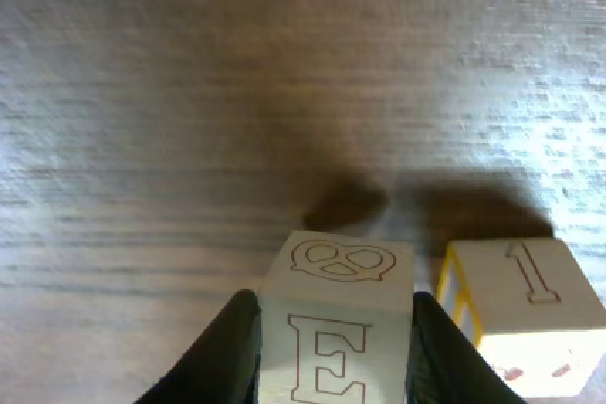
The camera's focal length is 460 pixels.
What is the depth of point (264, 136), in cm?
10.4
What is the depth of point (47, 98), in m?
0.10
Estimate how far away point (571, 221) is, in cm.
12.4
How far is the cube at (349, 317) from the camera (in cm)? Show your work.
Real span ≈ 2.7 cm
Edge pixels: (261, 317), (410, 317)
Span in pixels = 410 - 261 = 149 px
Depth = focal length × real span / span in pixels = 460 × 2.7 / 149 = 8.3 cm
